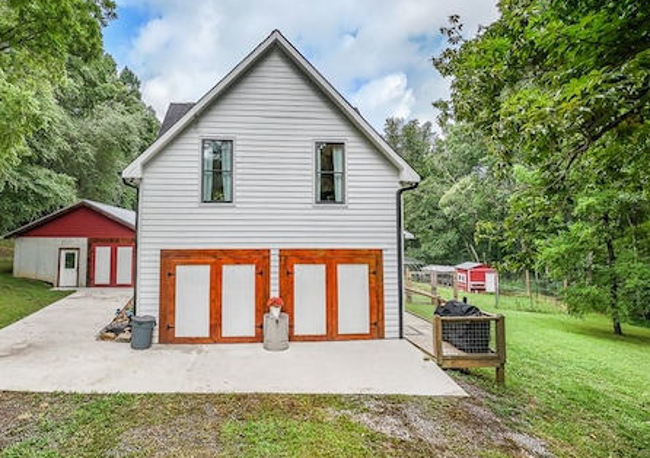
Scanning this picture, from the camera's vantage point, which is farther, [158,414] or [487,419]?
[487,419]

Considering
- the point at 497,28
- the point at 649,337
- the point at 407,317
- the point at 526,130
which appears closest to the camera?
the point at 526,130

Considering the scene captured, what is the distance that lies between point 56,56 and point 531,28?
10192 mm

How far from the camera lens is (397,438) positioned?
4.62m

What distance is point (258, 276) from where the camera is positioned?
7.87 m

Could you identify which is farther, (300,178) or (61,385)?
(300,178)

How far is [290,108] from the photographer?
808 cm

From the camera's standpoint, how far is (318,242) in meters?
8.20

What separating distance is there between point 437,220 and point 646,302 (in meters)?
22.6

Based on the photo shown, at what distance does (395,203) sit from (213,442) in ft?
19.7

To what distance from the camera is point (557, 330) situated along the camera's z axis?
13882 millimetres

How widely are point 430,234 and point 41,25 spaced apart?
36048 mm

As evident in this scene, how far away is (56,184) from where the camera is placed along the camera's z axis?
19043mm

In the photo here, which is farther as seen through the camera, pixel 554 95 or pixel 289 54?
pixel 289 54

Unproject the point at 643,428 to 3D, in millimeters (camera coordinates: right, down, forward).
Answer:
(4321, 2711, 5950)

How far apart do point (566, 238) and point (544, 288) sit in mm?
11278

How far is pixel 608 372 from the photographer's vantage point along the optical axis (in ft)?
28.4

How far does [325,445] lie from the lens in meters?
4.25

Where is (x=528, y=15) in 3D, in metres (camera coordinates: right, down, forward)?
(2.69, -2.92, 5.21)

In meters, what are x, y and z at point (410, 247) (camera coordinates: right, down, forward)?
(8.79, 1.74, 41.95)

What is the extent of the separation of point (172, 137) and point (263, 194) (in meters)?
2.27

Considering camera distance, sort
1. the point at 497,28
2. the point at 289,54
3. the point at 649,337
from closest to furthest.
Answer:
the point at 497,28, the point at 289,54, the point at 649,337

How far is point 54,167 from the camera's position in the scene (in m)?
22.3
